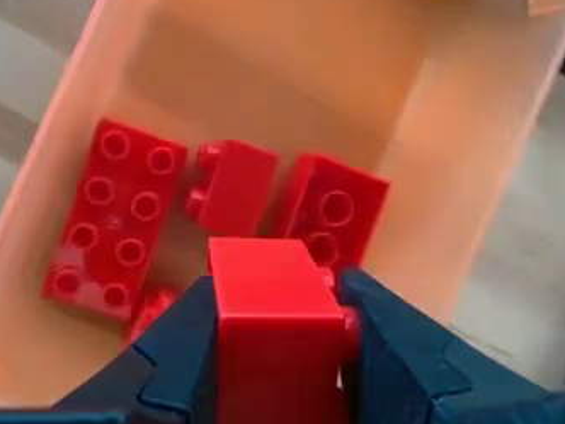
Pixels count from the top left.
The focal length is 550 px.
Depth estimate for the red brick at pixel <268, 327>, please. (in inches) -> About 3.3 in.
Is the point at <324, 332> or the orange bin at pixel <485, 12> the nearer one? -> The nearer one is the point at <324, 332>.
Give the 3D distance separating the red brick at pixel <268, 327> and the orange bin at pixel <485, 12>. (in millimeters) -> Roughly 171 mm.
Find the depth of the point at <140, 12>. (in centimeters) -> It's roughly 19.8 cm from the lens.
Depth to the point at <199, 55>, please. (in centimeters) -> Somewhere near 20.6 cm.
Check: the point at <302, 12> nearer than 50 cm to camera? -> Yes
